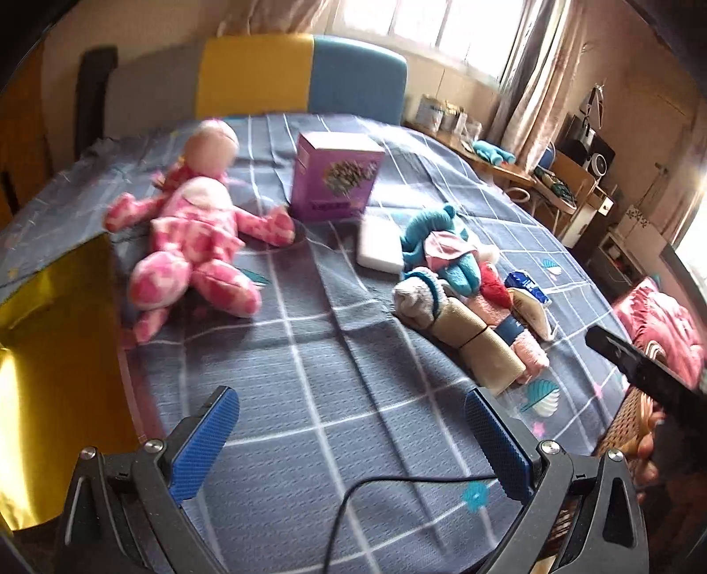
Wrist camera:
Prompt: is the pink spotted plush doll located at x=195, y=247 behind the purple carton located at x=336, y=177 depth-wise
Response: no

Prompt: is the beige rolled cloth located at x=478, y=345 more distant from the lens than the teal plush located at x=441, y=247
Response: no

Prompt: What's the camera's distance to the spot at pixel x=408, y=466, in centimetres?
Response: 18.2 centimetres

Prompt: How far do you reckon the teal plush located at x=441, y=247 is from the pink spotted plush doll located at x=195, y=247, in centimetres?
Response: 27.1 centimetres

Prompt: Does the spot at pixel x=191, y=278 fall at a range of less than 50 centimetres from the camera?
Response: yes

